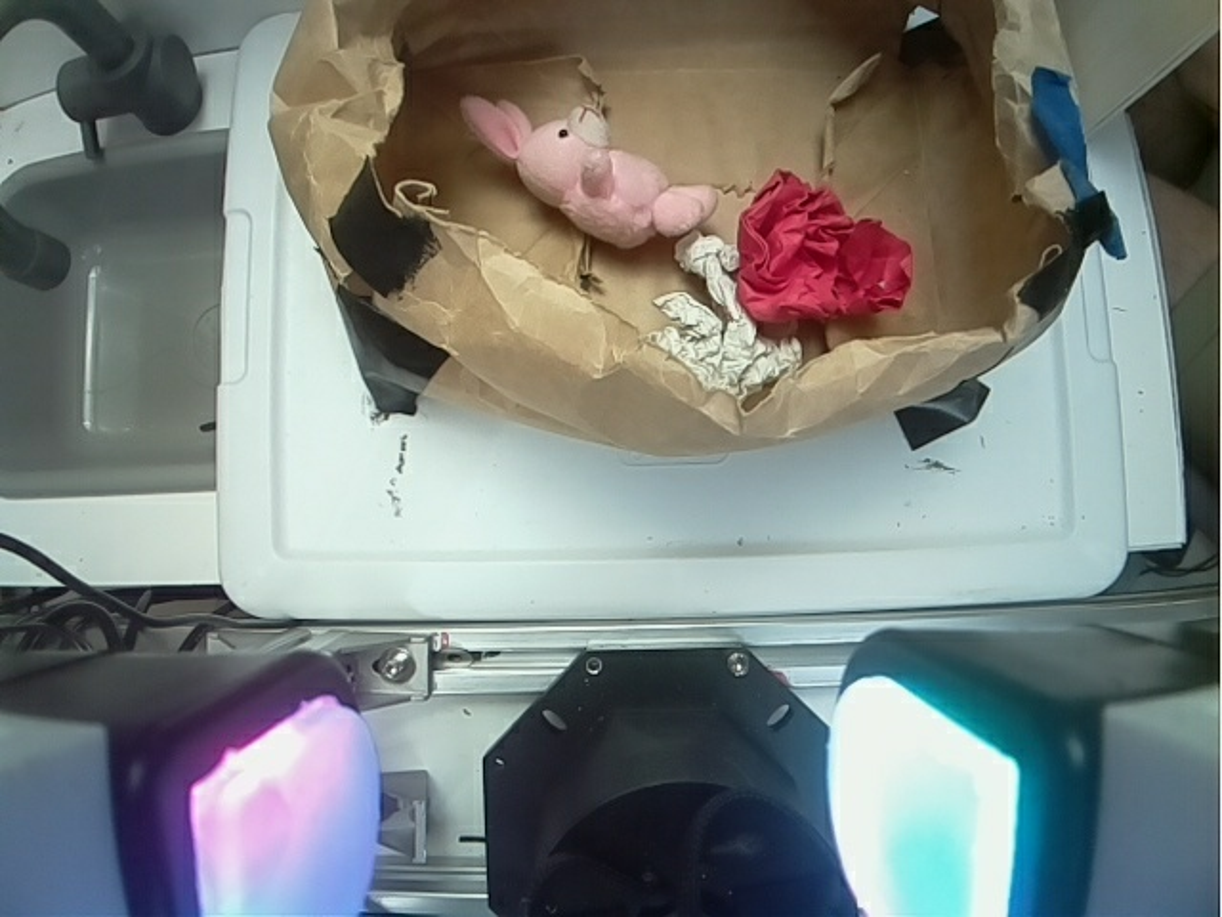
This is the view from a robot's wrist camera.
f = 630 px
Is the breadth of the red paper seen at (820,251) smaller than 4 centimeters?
no

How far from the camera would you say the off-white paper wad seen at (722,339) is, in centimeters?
Maybe 23.7 centimeters.

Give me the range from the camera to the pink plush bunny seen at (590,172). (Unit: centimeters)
I'd say 23.9 centimeters.

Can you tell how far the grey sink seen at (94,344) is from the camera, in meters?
About 0.298 meters.

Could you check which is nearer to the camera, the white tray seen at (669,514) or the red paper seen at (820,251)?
The red paper, it seems.

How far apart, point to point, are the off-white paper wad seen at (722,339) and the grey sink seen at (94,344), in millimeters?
Straight line: 302 millimeters.

